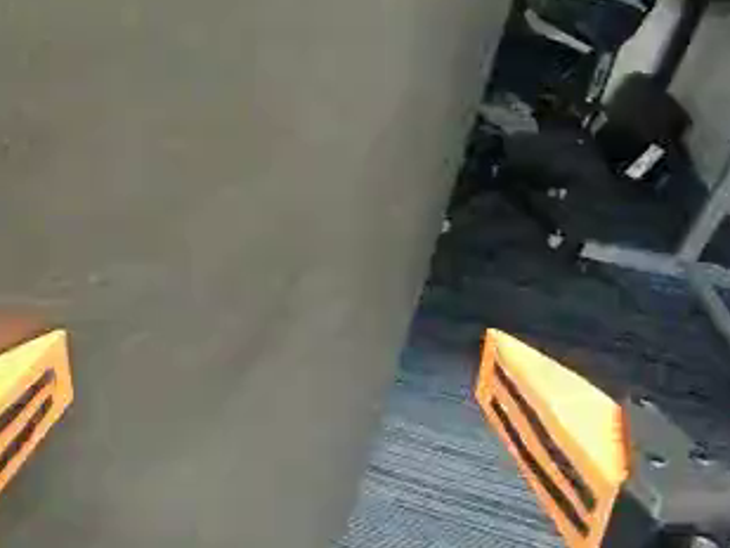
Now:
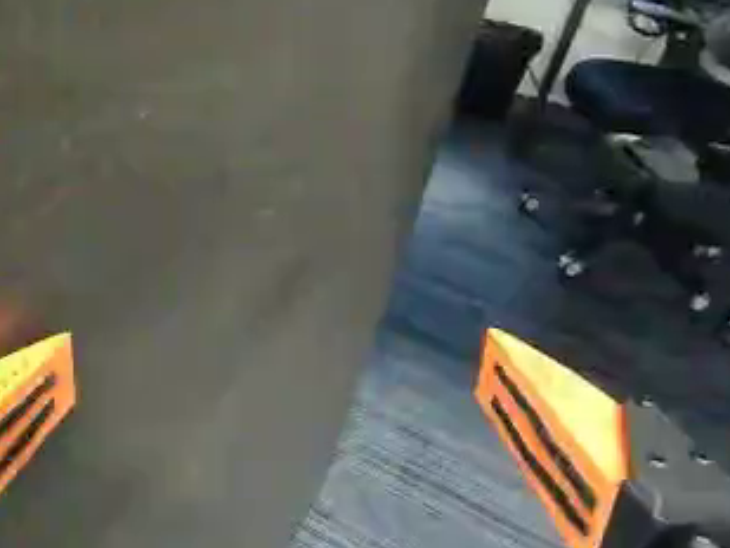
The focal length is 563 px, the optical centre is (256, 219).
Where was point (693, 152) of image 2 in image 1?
[527, 104]
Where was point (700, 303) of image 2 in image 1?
[555, 241]
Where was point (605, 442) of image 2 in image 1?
on the gripper
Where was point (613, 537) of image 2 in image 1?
on the gripper
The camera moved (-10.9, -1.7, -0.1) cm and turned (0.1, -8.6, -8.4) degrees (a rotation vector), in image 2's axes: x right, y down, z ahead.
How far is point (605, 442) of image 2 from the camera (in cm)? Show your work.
Same point in image 1: it moves with the camera, so can't triangulate
Depth ≈ 12.8 cm
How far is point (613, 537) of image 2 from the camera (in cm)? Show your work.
Same point in image 1: it moves with the camera, so can't triangulate
Depth ≈ 11.6 cm
